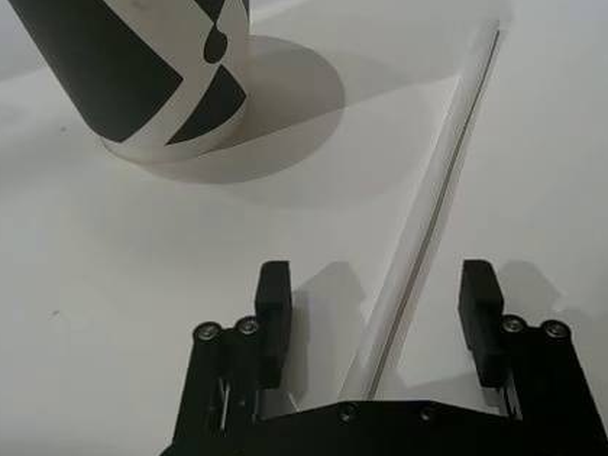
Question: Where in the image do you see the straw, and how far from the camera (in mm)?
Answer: (433,204), 201 millimeters

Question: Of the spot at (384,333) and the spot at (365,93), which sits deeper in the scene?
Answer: The spot at (365,93) lies farther out.

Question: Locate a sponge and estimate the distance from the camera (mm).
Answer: I can't answer that: there isn't a sponge in the photo.

